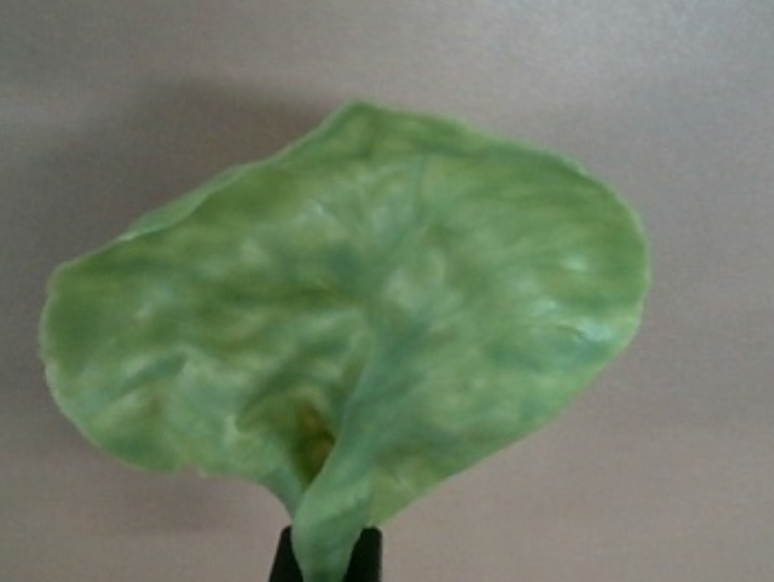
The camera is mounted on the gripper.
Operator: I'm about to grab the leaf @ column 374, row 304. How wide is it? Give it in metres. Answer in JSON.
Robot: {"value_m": 0.087}
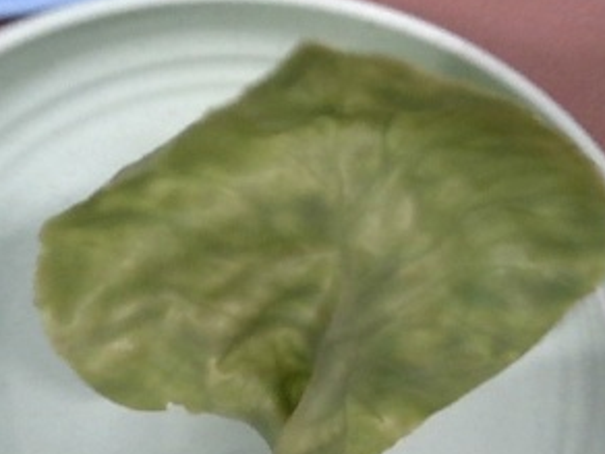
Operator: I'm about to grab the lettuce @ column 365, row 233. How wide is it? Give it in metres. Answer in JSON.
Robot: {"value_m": 0.101}
